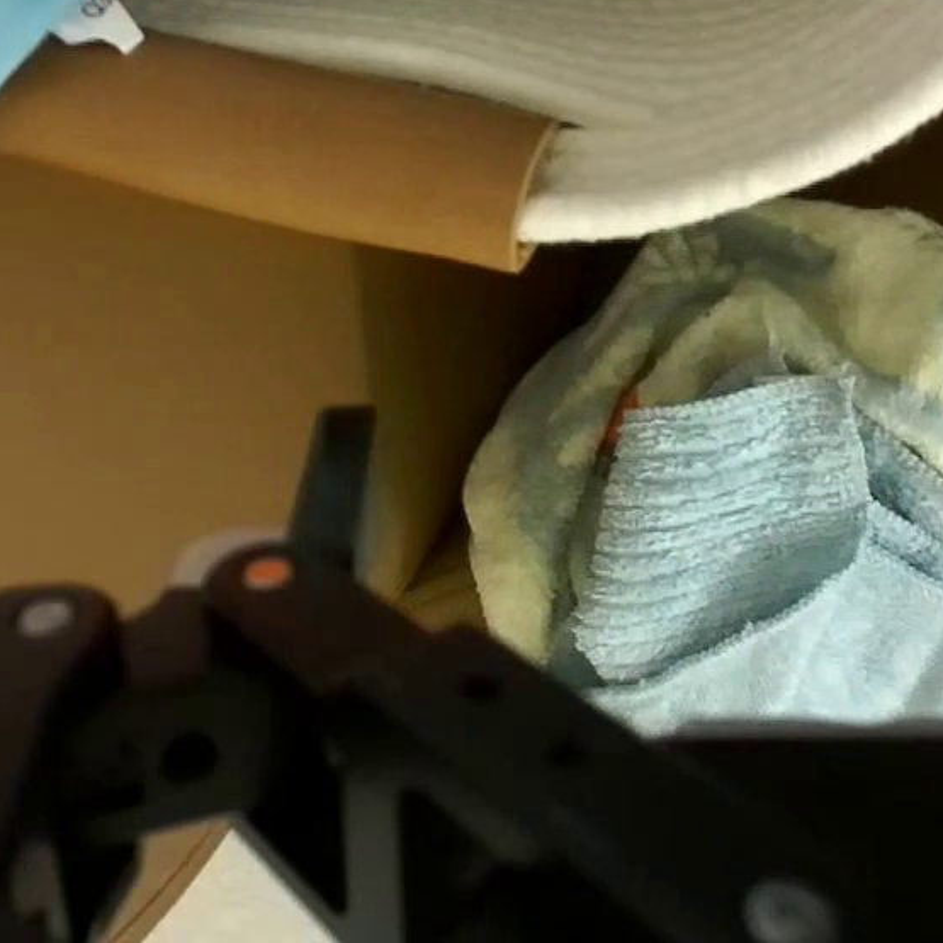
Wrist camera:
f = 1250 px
The side of the image the pale yellow-and-grey patterned cloth @ (892, 313) must move toward to reach the brown handle is the left.
Looking at the image, the light blue cloth @ (760, 554) is positioned relative to the brown handle in this vertical direction: down.
direction to move the brown handle to reach the light blue cloth @ (760, 554), left or right: right
For the pale yellow-and-grey patterned cloth @ (892, 313) versus the light blue cloth @ (760, 554) in the camera frame, the vertical direction is up.
